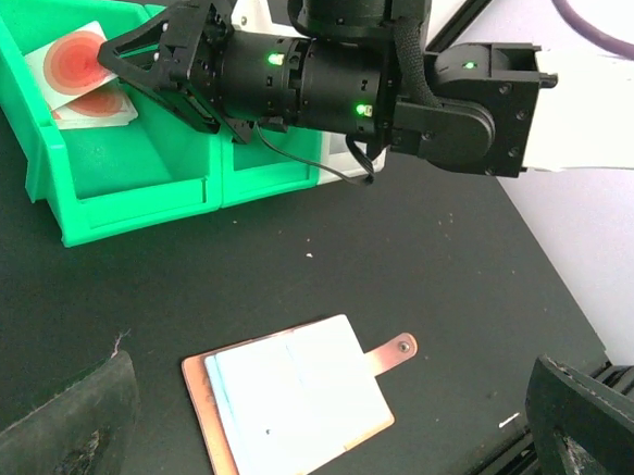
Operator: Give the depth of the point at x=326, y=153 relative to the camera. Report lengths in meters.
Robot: The camera is 0.435 meters from the point at x=326, y=153.
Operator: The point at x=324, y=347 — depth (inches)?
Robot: I'd estimate 14.2 inches.
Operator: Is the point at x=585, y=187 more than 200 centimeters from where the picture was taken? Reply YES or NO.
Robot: NO
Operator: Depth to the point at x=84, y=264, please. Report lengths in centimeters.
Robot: Roughly 30.1 centimeters from the viewpoint.
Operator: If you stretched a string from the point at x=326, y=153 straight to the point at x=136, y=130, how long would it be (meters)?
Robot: About 0.179 meters.
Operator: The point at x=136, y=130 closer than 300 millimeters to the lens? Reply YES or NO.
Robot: NO
